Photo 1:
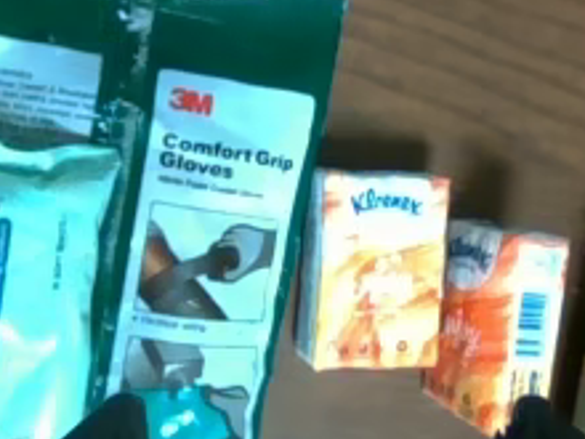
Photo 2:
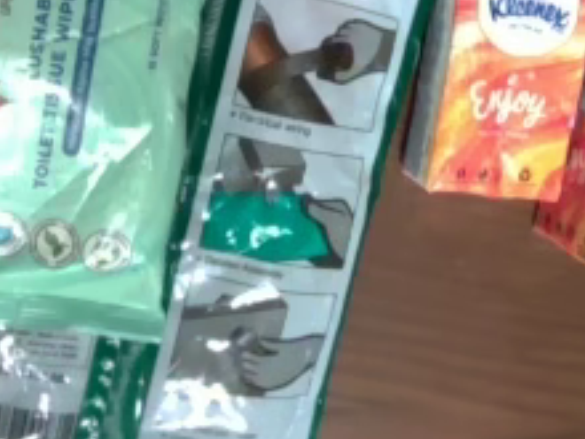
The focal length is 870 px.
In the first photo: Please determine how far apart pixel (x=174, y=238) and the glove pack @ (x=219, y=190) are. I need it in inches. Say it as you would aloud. one inch
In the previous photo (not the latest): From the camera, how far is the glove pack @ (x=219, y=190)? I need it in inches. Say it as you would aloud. twelve inches
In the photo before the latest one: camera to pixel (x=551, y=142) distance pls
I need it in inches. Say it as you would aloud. fifteen inches
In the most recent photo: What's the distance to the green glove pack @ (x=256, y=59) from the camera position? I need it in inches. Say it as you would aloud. ten inches
